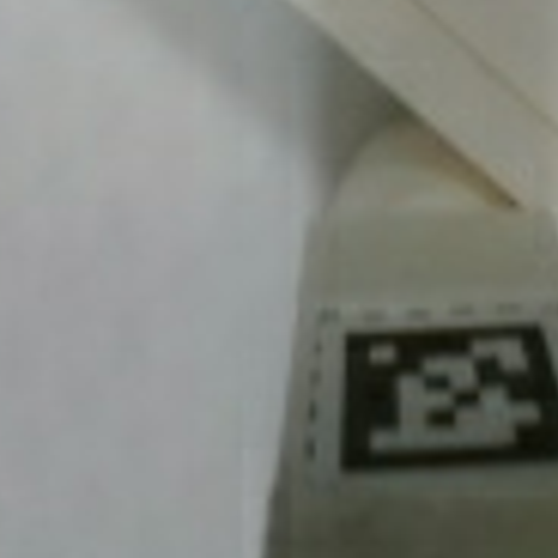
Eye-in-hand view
For this image, determine the depth of the surface at x=172, y=166.
Approx. 14.6 cm.
Does the surface at x=257, y=379 lie farther from the camera than the surface at x=433, y=342?
Yes.
Which lies at a shorter distance from the camera: the surface at x=9, y=166 or the surface at x=294, y=415?
The surface at x=294, y=415.
